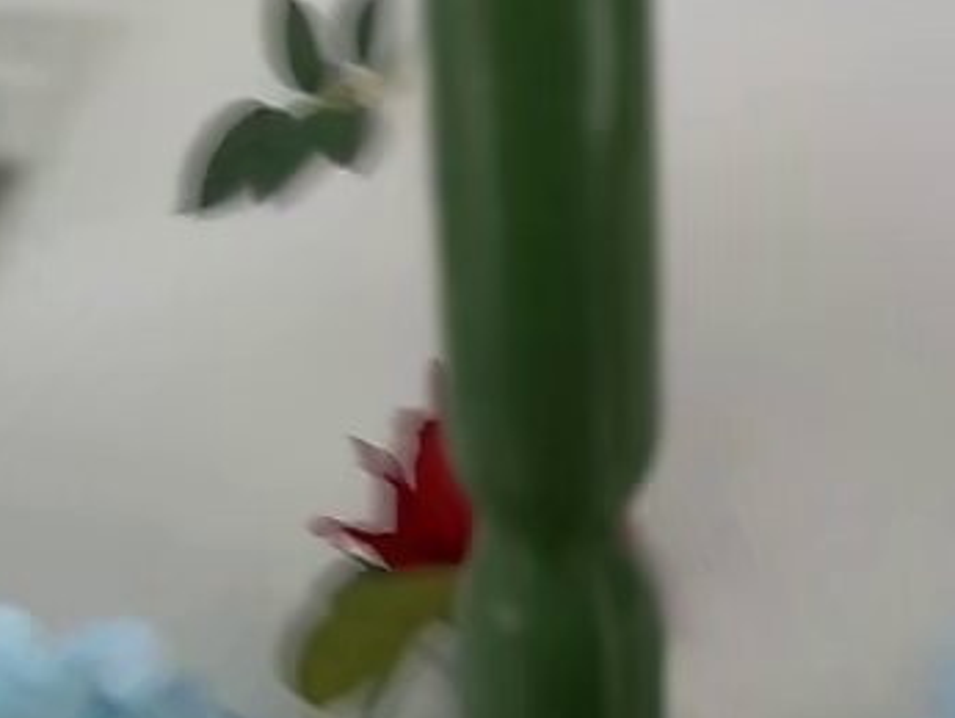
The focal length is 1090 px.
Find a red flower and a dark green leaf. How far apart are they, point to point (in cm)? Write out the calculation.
Red flower: at (423, 512), depth ≈ 31.0 cm
Dark green leaf: at (362, 628), depth ≈ 29.6 cm
Difference in the image plane ≈ 3.5 cm
Depth difference = 31.0 - 29.6 = 1.4 cm
Total distance = sqrt(difference in the image plane^2 + depth difference^2) = sqrt(3.5^2 + 1.4^2) = 3.8 cm
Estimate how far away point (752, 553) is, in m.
0.33
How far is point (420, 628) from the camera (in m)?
0.30
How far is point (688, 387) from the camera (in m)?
0.36
